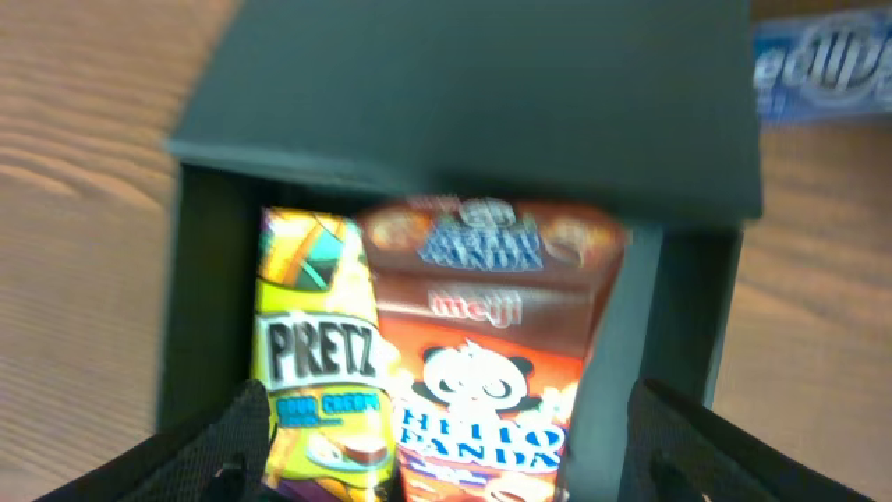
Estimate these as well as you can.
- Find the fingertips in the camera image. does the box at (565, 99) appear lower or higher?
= higher
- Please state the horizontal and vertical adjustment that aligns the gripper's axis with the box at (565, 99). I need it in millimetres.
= 41 to the right; 54 up
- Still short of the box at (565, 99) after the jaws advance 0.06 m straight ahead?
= yep
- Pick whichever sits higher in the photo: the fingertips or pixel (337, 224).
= pixel (337, 224)
